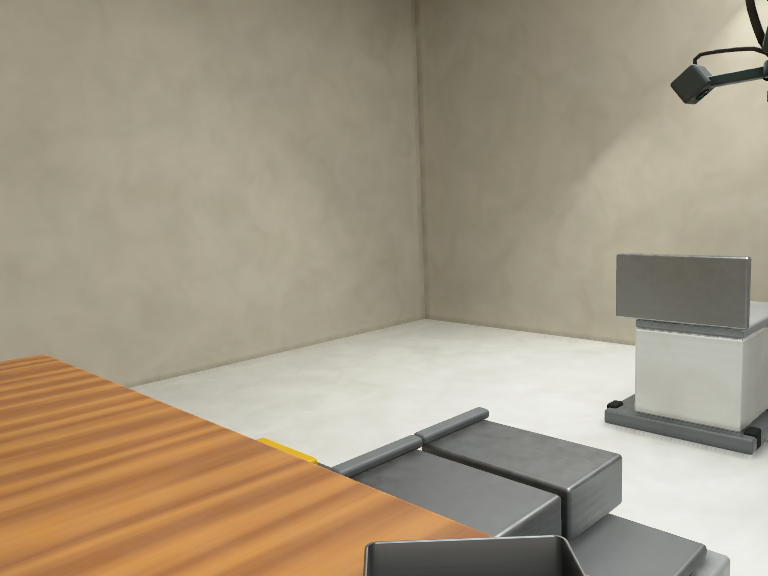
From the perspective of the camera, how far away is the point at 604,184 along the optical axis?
5.41 m

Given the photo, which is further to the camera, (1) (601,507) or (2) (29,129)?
(2) (29,129)

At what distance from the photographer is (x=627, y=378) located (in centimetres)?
444.7

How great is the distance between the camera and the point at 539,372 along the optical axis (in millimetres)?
4692

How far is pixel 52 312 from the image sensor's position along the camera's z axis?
433.3 centimetres

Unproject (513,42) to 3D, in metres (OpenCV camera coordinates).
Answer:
(1.179, -2.234, 5.854)

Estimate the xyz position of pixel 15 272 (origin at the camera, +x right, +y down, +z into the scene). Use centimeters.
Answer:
(-238.3, -10.0, 416.0)

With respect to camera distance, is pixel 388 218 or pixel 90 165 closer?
pixel 90 165

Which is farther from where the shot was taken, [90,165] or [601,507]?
[90,165]

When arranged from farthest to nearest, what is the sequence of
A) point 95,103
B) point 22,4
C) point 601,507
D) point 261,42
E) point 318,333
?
point 318,333, point 261,42, point 95,103, point 22,4, point 601,507

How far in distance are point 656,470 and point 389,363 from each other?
2.50m

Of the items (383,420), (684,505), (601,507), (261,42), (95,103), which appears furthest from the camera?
(261,42)

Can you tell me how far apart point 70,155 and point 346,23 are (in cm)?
287.3

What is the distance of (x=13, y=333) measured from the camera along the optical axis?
4174mm

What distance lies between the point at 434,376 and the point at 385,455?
257.1cm

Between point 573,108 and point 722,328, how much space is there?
294.4 cm

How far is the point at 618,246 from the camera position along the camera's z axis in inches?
212.05

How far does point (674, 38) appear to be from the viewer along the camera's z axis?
487.6cm

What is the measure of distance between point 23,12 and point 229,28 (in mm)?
1518

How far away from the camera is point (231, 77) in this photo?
517.4 centimetres

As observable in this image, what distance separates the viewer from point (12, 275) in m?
4.15

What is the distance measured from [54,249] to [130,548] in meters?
4.12

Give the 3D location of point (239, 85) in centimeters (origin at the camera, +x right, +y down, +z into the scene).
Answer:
(-117.5, -164.6, 523.0)
